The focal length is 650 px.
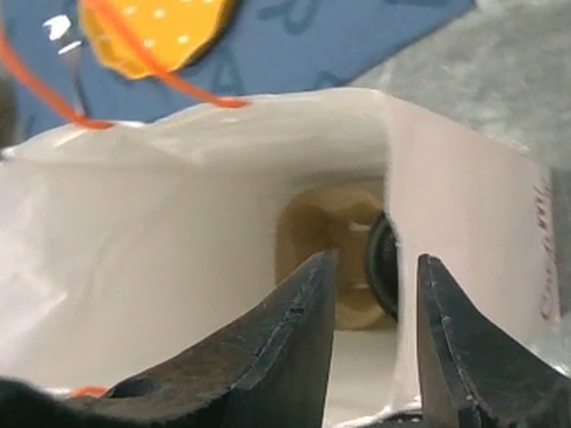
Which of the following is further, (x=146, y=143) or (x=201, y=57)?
(x=201, y=57)

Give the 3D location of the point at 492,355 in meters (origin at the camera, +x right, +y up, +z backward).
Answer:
(0.028, -0.019, -0.086)

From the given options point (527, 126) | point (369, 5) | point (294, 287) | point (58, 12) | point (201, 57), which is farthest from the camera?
point (58, 12)

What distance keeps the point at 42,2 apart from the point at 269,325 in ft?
2.411

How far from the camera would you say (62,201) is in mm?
360

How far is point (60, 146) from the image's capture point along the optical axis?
331 millimetres

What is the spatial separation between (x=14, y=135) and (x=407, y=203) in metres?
0.648

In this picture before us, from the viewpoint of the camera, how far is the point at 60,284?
1.183 feet

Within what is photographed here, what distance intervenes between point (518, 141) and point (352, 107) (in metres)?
0.247

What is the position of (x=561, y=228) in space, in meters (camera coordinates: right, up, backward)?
(0.195, -0.010, -0.437)

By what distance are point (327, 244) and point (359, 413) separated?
0.971 feet

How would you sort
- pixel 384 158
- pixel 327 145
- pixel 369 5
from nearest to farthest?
pixel 327 145 → pixel 384 158 → pixel 369 5

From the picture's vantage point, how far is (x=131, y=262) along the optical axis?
0.397m

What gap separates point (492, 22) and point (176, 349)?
0.319 m

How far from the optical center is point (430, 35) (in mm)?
495

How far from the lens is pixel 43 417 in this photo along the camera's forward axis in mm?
41

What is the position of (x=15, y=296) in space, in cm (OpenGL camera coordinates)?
(-13.1, -4.0, -34.9)

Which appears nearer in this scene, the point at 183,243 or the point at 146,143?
the point at 146,143

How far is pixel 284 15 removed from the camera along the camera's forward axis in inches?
22.43

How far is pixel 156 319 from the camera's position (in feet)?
1.342

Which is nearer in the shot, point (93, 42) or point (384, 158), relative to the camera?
point (384, 158)

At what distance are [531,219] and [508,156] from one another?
0.054 m

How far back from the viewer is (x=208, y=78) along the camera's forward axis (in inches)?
24.30
